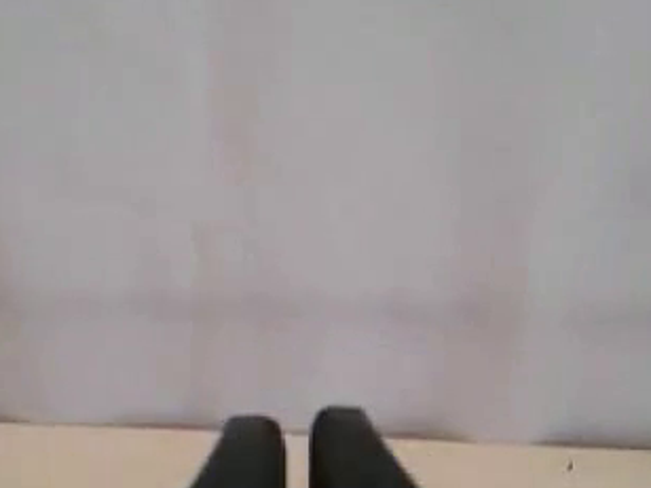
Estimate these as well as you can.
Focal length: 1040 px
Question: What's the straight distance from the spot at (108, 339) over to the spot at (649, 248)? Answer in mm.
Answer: 369 mm

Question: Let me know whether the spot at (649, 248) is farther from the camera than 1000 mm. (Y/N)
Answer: N

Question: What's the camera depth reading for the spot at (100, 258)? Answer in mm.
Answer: 698 mm

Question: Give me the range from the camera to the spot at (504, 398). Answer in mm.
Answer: 743 mm

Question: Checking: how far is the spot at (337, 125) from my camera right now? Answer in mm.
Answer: 639 mm

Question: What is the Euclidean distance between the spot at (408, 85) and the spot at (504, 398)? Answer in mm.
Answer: 247 mm

